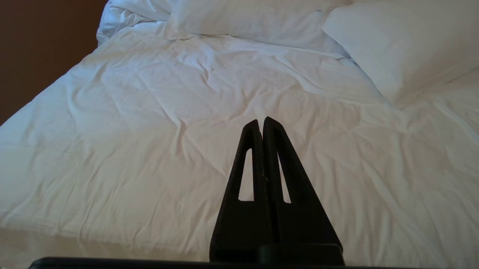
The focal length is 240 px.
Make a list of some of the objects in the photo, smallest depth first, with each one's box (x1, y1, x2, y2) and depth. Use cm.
- white pillow: [322, 0, 479, 107], 65.3 cm
- white pillow: [172, 0, 347, 57], 88.8 cm

